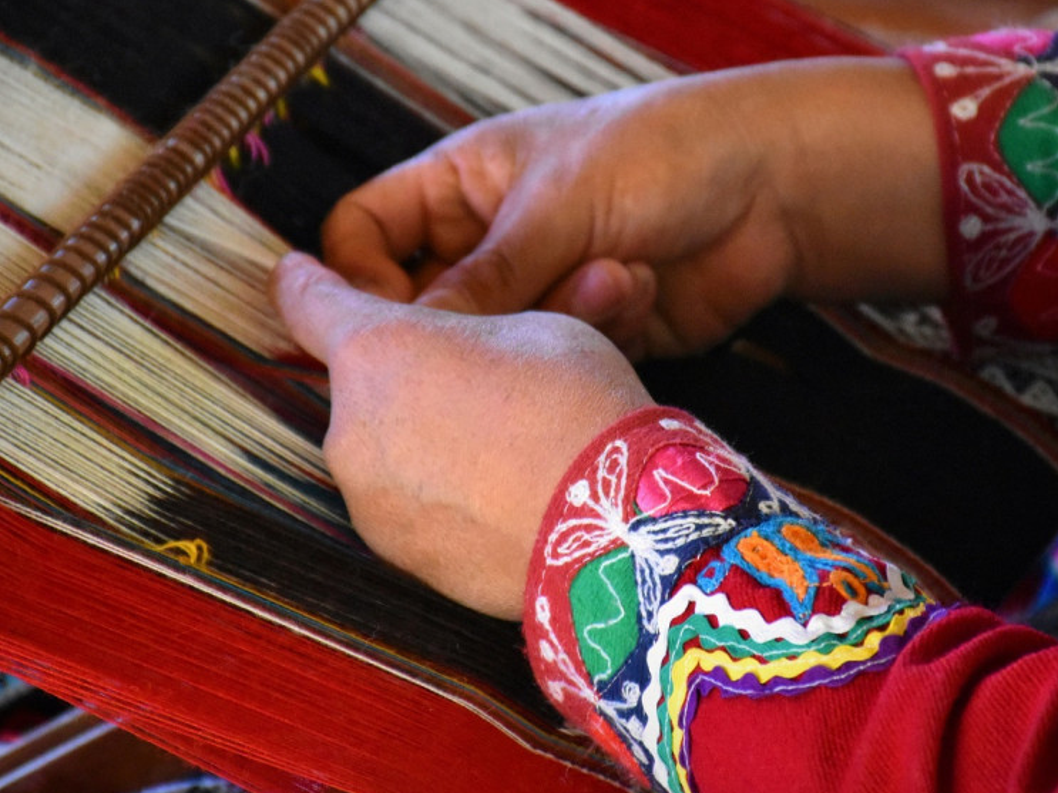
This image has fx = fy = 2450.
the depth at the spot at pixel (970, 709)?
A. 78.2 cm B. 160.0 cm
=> A.
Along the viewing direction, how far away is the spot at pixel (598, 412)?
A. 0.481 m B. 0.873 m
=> B.
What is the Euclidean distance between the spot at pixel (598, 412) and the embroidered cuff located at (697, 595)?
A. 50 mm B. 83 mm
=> B.
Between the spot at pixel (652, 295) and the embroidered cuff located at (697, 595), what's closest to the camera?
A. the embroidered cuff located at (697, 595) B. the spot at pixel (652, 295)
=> A.
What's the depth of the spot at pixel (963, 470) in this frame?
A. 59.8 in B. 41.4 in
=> B.
